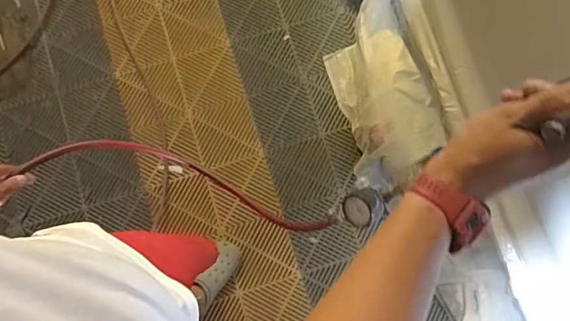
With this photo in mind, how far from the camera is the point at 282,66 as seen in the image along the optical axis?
5.214 ft

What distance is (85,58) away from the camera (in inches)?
62.05

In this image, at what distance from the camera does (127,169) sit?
1.515 m

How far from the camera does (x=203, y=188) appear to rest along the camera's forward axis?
151.9 cm

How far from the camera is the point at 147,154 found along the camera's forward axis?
4.970 ft

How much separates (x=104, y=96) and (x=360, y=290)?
4.600 ft

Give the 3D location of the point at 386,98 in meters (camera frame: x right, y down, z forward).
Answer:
(0.283, -0.174, 1.323)

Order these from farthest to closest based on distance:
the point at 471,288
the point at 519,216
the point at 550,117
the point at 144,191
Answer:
the point at 144,191, the point at 471,288, the point at 519,216, the point at 550,117

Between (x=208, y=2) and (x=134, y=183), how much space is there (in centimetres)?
65.6

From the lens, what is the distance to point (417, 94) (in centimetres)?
130.2

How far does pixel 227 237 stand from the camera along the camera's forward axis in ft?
4.836

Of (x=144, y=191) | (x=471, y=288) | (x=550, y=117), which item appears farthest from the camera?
(x=144, y=191)

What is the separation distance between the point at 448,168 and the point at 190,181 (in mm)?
1203

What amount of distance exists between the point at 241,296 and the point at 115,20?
3.300ft

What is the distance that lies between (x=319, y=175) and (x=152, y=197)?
0.535m

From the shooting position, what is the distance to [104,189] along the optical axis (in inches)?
58.92

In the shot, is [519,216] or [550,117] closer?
[550,117]

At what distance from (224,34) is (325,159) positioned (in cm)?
54.5

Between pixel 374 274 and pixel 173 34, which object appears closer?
pixel 374 274

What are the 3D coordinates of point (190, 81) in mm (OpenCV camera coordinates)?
(-315, -263, 1574)

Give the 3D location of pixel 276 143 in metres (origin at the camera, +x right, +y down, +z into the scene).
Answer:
(-0.027, -0.056, 1.545)

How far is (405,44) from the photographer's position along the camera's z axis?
1.310 metres

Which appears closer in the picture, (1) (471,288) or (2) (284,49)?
(1) (471,288)
